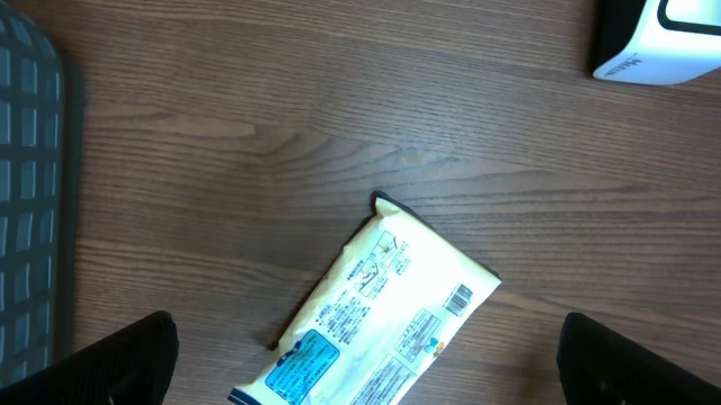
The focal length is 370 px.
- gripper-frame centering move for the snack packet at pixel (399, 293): right: 1 inch, down: 5 inches
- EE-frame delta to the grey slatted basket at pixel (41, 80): left: 9 inches, up: 1 inch and forward: 8 inches
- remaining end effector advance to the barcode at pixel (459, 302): 7 inches
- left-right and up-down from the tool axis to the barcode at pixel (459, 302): right: 3 inches, down: 5 inches
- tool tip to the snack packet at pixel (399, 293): 9 inches
